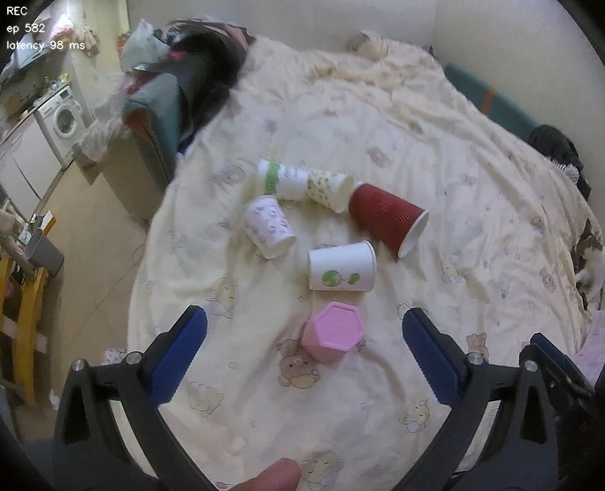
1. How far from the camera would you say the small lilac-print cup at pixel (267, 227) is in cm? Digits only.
31.0
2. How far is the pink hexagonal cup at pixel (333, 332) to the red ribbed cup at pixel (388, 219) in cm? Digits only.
19.3
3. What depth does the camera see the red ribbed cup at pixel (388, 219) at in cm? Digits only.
32.8
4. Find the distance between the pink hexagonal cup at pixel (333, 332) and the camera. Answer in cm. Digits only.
21.1
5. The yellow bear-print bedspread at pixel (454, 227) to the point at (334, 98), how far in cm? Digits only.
60.3
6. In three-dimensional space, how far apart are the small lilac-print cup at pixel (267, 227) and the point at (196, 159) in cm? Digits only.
24.4
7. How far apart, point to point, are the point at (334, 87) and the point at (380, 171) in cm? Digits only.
57.0
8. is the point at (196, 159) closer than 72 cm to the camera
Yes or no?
Yes.
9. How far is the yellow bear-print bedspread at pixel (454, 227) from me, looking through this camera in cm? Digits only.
38.9
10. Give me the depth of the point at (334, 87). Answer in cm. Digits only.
78.0
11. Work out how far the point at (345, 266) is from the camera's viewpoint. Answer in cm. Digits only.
28.4
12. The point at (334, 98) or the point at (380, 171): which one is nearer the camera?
point at (380, 171)
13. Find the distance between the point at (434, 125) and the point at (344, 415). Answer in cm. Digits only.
82.9
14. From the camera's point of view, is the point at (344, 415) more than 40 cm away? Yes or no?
No.
